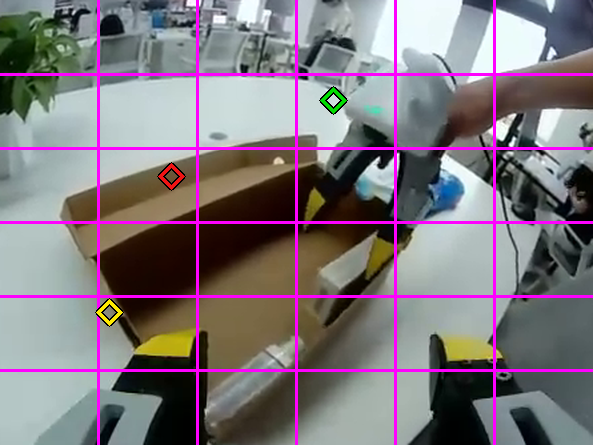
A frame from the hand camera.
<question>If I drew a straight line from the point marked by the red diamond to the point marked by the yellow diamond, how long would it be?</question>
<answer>about 8.0 inches</answer>
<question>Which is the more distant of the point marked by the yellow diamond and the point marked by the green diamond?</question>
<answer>the point marked by the green diamond</answer>
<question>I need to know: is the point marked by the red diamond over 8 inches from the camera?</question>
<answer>yes</answer>
